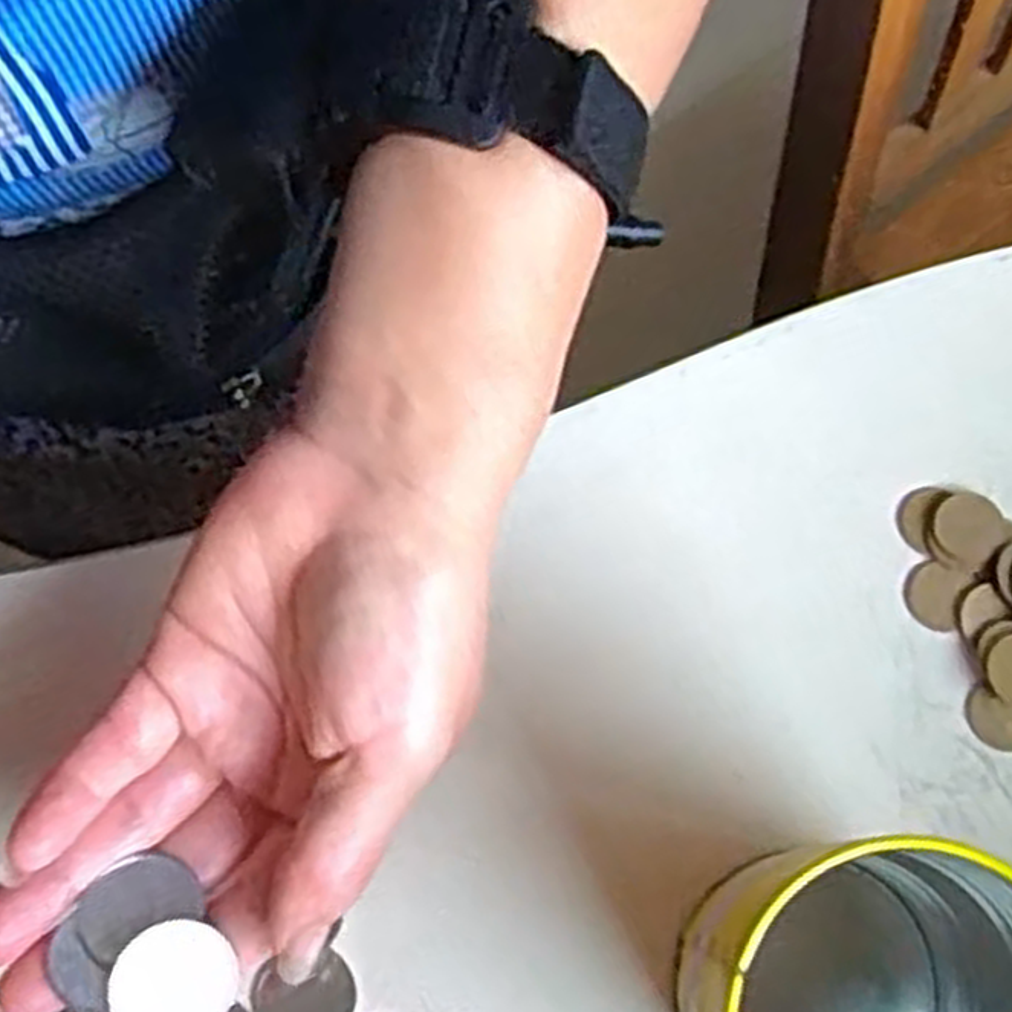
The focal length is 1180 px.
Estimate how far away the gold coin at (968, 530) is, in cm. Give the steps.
Opposite edges: (968, 490), (969, 569)
Actual size ≈ 2.2 cm
Size in pixels = √((969 - 968)² + (569 - 490)²) = 79 px
Distance = focal length · actual size / size in pixels = 1180 · 2.2 / 79 = 32.9 cm
